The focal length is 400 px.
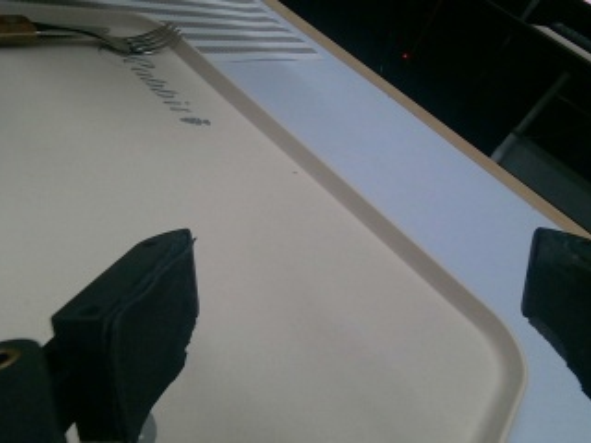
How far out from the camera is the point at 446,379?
0.198 metres

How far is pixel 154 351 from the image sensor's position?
0.075 meters

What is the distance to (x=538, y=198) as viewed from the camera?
442 millimetres

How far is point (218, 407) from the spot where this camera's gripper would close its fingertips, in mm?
87

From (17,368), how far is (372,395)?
0.495 feet

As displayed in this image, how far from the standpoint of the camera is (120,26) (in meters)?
0.324

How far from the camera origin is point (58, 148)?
0.214 m

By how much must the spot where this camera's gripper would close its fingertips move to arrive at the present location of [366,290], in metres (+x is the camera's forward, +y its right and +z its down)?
(0.111, 0.023, 0.032)

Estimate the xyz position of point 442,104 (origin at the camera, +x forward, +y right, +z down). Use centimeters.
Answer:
(180.9, 68.0, -54.3)

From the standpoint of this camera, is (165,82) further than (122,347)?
Yes

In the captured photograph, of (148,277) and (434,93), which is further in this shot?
(434,93)

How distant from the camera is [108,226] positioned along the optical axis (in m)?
0.191

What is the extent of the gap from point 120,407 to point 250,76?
33.6cm

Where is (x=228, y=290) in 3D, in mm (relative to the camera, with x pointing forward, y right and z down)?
(190, -31, 32)

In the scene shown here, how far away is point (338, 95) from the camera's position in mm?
405

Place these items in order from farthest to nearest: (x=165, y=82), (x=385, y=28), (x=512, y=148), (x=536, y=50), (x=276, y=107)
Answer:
(x=385, y=28) > (x=512, y=148) > (x=536, y=50) > (x=276, y=107) > (x=165, y=82)

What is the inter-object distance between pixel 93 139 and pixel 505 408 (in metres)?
0.256

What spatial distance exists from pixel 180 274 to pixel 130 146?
174 mm

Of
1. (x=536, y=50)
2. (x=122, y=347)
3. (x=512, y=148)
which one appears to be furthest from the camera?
(x=512, y=148)

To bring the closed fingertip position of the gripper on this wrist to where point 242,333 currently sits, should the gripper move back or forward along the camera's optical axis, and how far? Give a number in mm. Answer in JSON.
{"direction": "forward", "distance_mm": 66}

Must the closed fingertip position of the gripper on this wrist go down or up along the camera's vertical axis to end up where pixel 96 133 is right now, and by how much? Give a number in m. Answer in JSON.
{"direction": "up", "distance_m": 0.056}

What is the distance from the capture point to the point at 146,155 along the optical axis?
9.23 inches

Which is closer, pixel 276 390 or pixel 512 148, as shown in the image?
pixel 276 390

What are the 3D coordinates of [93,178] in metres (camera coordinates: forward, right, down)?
(0.208, -0.101, -0.022)

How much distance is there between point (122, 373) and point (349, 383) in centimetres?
13.4

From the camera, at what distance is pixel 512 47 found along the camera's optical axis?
1.535 m

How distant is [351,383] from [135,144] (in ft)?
0.575
